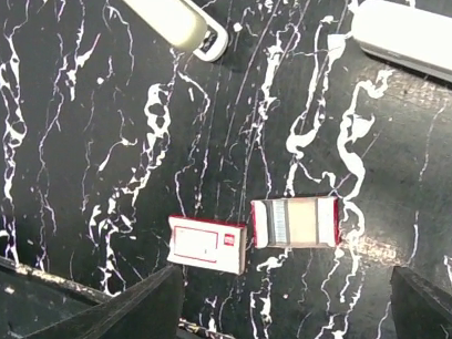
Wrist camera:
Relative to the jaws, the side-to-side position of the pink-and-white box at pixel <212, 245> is 6.3 centimeters to the left.
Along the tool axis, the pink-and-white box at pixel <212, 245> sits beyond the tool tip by 13.7 centimeters.
